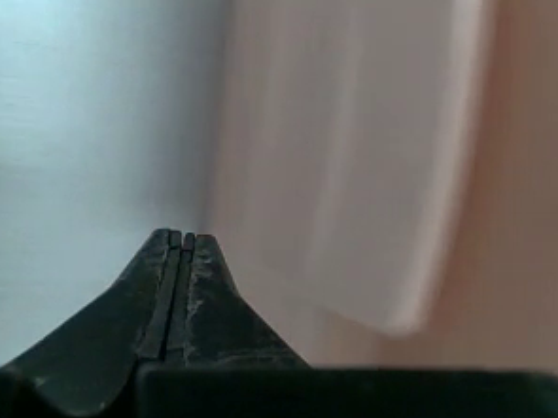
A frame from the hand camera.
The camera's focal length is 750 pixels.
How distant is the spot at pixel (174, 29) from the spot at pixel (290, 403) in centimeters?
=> 24.3 centimetres
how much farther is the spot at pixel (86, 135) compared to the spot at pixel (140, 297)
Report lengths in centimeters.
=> 15.4 centimetres
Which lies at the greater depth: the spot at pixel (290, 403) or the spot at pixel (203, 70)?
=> the spot at pixel (203, 70)
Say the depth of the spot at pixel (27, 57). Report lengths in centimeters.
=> 23.8 centimetres
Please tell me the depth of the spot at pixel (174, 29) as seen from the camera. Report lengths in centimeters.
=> 26.3 centimetres
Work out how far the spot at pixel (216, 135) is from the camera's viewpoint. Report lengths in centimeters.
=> 28.3 centimetres
